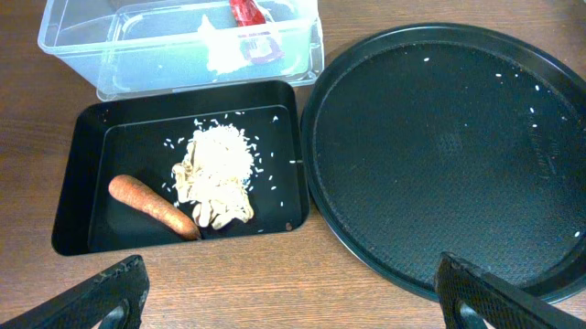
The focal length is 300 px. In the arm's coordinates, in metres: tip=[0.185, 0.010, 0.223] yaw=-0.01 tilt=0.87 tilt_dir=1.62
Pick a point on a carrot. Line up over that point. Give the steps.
Carrot: pixel (131, 192)
Spot straight below the gripper: (306, 287)
Gap right in the picture ≈ -0.193 m
Gap up in the picture ≈ 0.095 m
Picture right, in the arm's axes = (cos(yaw), sin(yaw)) = (cos(-0.01), sin(-0.01)) = (1.000, -0.010)
Picture up, in the arm's axes = (-sin(yaw), cos(yaw)) = (0.010, 1.000)
Move = gap right × picture right + gap up × picture up = -0.193 × (1.000, -0.010) + 0.095 × (0.010, 1.000) = (-0.192, 0.097) m
Target = tip + move = (0.185, 0.010) + (-0.192, 0.097) = (-0.007, 0.107) m
Length of the move = √((-0.192)² + 0.097²) = 0.215 m
Lined up to begin with (within 0.02 m)? 0.215 ≥ 0.02, so no
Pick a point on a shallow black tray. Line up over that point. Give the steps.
Shallow black tray: pixel (124, 128)
Spot straight below the gripper: (306, 287)
Gap right in the picture ≈ -0.241 m
Gap up in the picture ≈ 0.195 m
Picture right, in the arm's axes = (cos(yaw), sin(yaw)) = (cos(-0.01), sin(-0.01)) = (1.000, -0.010)
Picture up, in the arm's axes = (-sin(yaw), cos(yaw)) = (0.010, 1.000)
Move = gap right × picture right + gap up × picture up = -0.241 × (1.000, -0.010) + 0.195 × (0.010, 1.000) = (-0.239, 0.197) m
Target = tip + move = (0.185, 0.010) + (-0.239, 0.197) = (-0.054, 0.207) m
Length of the move = √((-0.239)² + 0.197²) = 0.310 m
Lined up to begin with (within 0.02 m)? 0.310 ≥ 0.02, so no
